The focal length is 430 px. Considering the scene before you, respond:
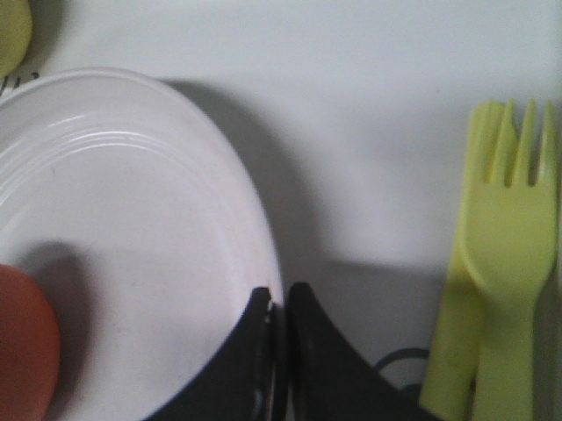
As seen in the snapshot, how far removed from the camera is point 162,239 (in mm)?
160

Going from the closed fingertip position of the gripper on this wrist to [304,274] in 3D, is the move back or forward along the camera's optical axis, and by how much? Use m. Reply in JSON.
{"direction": "forward", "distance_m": 0.031}

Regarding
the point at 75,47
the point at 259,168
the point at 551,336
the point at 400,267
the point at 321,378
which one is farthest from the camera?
the point at 75,47

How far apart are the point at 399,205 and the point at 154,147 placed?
9.5 centimetres

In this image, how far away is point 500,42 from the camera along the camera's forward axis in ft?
0.47

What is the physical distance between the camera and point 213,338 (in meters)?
0.14

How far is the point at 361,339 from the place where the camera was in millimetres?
136

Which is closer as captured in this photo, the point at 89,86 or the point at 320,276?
the point at 320,276

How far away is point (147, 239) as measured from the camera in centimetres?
16.2

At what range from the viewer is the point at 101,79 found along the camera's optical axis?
0.552 ft

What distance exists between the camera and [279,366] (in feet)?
0.32

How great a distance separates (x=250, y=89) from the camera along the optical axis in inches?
6.84

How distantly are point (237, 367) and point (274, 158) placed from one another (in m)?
0.10

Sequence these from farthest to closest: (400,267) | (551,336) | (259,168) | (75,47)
(75,47) → (259,168) → (400,267) → (551,336)

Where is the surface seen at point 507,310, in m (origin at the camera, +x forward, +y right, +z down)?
(0.116, 0.061, 0.029)

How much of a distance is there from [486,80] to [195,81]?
112mm

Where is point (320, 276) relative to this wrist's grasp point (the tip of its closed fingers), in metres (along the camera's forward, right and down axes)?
(0.028, 0.011, -0.006)

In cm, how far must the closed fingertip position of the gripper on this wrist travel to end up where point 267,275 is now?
1.9

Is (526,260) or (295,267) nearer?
(526,260)

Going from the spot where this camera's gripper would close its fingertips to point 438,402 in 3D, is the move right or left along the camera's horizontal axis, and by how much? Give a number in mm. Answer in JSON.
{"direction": "right", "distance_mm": 41}

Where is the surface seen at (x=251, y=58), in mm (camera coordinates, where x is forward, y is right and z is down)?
(177, -11, -58)

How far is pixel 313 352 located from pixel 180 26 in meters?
0.16

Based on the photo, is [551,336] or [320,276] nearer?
[551,336]

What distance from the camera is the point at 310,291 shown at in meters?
0.11

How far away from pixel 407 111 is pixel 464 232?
0.05 m

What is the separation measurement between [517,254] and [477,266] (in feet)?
0.04

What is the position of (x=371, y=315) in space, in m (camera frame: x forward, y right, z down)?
(0.136, 0.029, 0.036)
